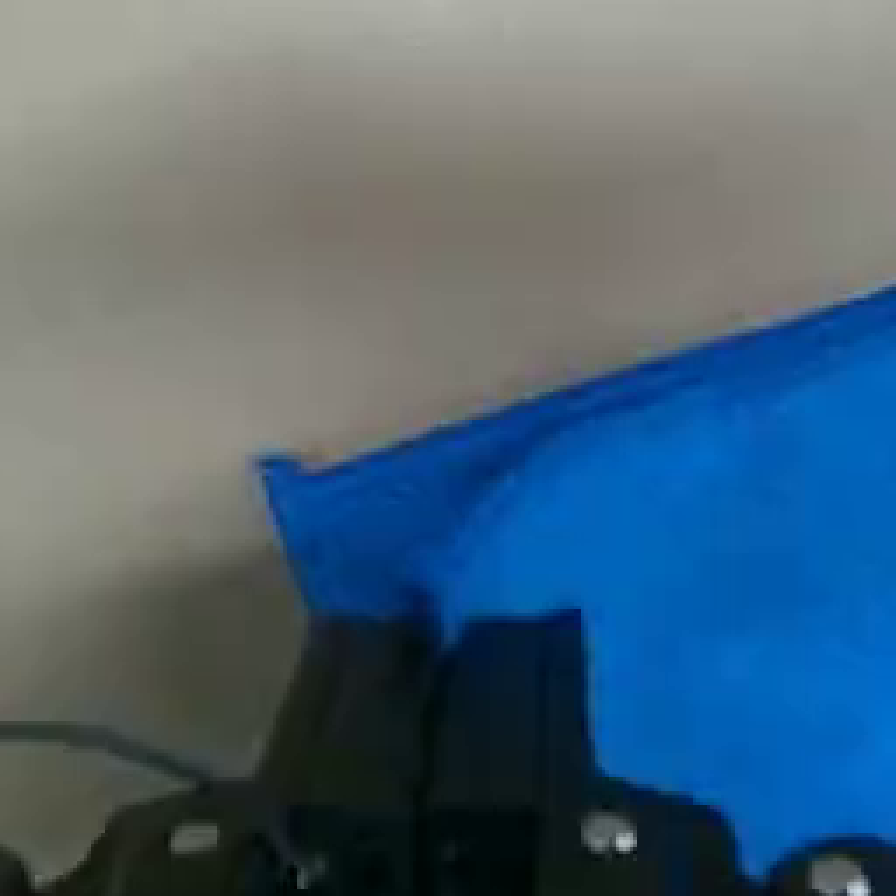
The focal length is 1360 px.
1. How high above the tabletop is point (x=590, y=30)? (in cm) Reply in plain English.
Its height is 0.0 cm.
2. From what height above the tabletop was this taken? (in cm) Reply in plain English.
It's 19.4 cm up.
